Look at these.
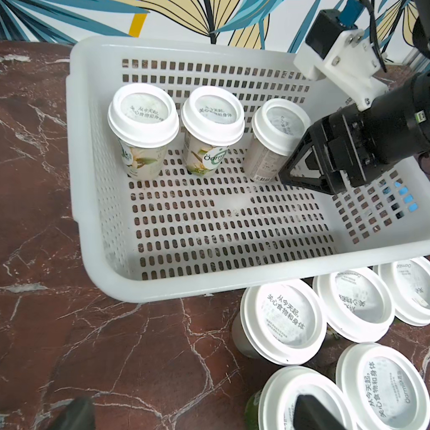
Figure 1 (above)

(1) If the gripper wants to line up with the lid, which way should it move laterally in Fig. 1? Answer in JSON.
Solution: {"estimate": "left"}
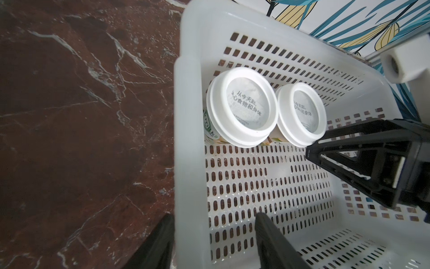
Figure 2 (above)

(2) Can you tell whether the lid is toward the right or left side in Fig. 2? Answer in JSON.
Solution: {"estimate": "right"}
